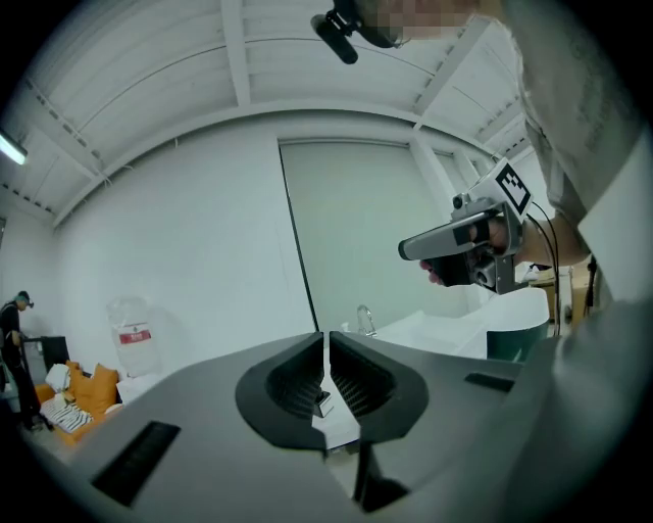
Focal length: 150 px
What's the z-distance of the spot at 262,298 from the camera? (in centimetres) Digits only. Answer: 81.8
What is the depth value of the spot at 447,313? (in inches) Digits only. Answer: 47.8
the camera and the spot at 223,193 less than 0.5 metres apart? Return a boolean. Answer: false
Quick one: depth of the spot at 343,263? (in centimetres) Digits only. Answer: 111.4
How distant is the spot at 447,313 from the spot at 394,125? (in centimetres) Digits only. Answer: 213.4
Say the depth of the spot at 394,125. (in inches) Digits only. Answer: 54.2
